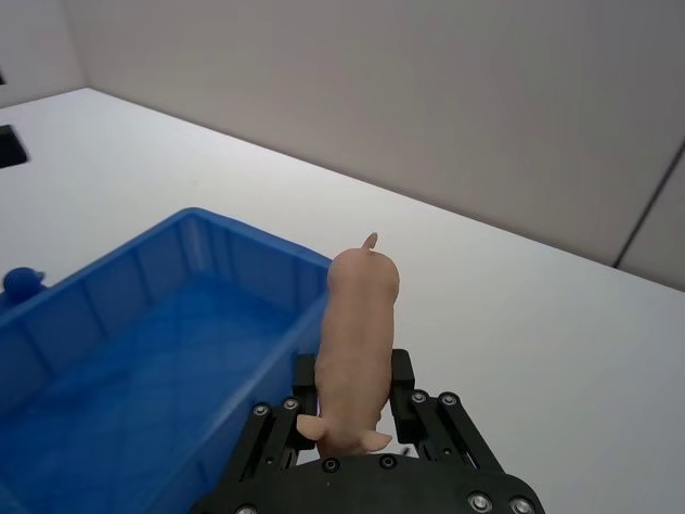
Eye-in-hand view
What's the camera depth reading for point (206,235)? 393 mm
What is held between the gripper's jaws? A toy pig
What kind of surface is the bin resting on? It is resting on a plain white, flat surface.
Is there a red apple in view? No, there is no red apple in view.
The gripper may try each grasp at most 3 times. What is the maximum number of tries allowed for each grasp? 3 tries
Okay, point (240,92) versus point (531,369): which one's closer to the camera? Point (531,369)
Tell me the distance from the viewpoint to the blue doll near (22,281). 350 mm
